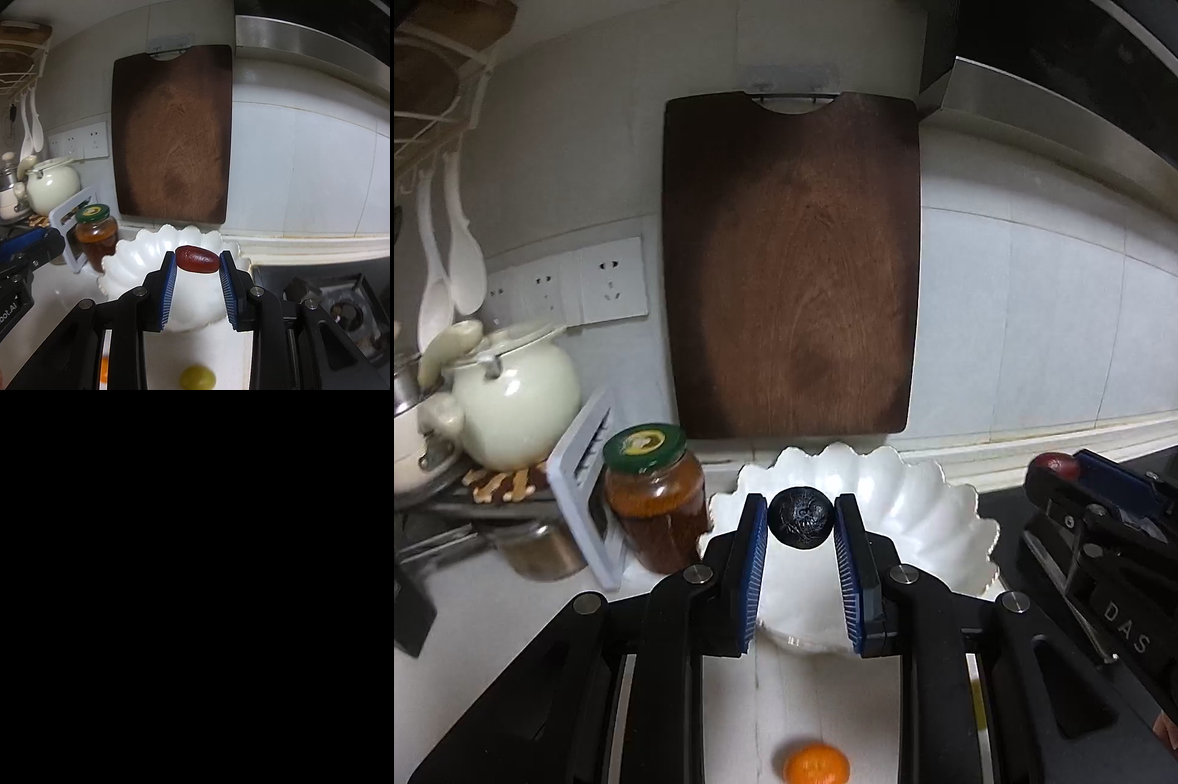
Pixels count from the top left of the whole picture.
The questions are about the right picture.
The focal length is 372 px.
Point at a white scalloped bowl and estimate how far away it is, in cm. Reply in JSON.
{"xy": [931, 518], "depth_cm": 39.2}
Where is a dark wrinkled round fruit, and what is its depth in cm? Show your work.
Position in the image: (800, 517)
Edges: (801, 487), (801, 550)
Size in pixels = 550 - 487 = 63 px
Actual size ≈ 2.1 cm
Depth = focal length × actual size / size in pixels = 372 × 2.1 / 63 = 12.4 cm
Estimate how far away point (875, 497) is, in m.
0.438
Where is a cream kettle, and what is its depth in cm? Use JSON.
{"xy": [514, 392], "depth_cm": 26.4}
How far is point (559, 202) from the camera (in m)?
0.312
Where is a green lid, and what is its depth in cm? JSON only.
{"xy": [644, 446], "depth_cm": 31.5}
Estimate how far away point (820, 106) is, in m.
0.289
